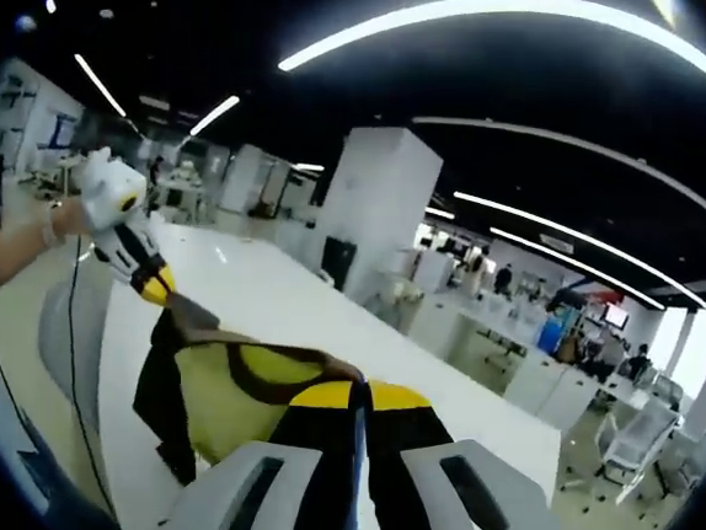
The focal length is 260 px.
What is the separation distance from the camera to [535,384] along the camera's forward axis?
1621 mm

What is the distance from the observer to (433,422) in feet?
0.228

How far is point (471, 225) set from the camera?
6315 millimetres

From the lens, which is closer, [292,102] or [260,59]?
[260,59]

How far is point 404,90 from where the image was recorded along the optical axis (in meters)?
2.435

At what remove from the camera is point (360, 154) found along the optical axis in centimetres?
339.8

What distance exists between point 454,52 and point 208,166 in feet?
21.675

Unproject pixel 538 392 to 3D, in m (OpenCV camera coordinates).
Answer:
(1.539, 1.076, 1.582)

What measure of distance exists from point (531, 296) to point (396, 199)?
5.259 meters

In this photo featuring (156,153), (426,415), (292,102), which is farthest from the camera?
(156,153)

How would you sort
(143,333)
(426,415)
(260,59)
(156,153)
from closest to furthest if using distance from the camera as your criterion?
1. (426,415)
2. (143,333)
3. (260,59)
4. (156,153)

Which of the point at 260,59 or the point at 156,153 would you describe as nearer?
the point at 260,59

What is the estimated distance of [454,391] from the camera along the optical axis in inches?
32.47

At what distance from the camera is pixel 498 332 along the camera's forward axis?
200.7cm

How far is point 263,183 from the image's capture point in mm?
6913

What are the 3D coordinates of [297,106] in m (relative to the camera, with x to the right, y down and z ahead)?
(-0.926, -2.567, 3.605)

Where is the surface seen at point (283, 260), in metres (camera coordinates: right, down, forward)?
(-0.504, -0.036, 1.848)

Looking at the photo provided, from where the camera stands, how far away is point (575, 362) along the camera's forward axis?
4.985 feet

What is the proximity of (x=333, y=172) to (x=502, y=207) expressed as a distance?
3.263 meters

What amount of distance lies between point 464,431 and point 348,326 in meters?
0.660

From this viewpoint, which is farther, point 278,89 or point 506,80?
point 278,89

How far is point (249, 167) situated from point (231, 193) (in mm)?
862

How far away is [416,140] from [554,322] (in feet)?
8.921
